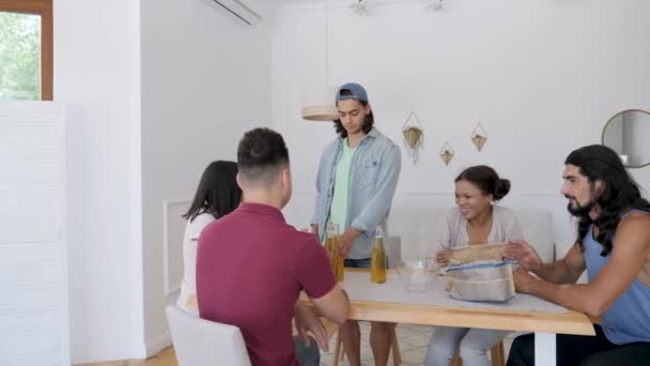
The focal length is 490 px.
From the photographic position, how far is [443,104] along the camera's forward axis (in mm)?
4242

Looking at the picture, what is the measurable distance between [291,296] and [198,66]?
2.79 m

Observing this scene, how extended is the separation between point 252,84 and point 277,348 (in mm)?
3567

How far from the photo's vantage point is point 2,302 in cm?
256

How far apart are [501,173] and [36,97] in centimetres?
349

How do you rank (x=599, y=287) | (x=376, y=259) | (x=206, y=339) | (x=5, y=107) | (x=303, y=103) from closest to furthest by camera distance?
(x=206, y=339)
(x=599, y=287)
(x=376, y=259)
(x=5, y=107)
(x=303, y=103)

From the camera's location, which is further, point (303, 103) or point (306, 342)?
point (303, 103)

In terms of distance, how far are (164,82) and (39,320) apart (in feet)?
5.09

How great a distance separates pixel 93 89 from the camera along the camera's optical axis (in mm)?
2814

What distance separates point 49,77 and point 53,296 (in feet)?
4.36

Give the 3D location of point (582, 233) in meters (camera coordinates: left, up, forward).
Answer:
(-0.86, -0.17, 1.63)

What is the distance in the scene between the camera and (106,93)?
2842 millimetres

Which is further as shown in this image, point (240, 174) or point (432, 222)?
point (432, 222)

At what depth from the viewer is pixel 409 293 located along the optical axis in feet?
4.91

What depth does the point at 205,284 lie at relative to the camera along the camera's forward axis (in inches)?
46.9

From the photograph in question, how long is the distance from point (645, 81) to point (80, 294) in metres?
4.29

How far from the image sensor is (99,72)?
2824 millimetres

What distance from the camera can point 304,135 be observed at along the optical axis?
469 cm

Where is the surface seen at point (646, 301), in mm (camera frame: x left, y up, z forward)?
(-980, -360, 1488)

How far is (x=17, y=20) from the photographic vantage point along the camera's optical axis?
2.98 m

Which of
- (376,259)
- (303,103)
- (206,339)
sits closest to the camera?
(206,339)

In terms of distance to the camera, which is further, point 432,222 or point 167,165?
point 432,222

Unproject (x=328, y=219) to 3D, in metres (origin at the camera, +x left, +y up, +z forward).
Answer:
(-0.02, -0.17, 2.29)
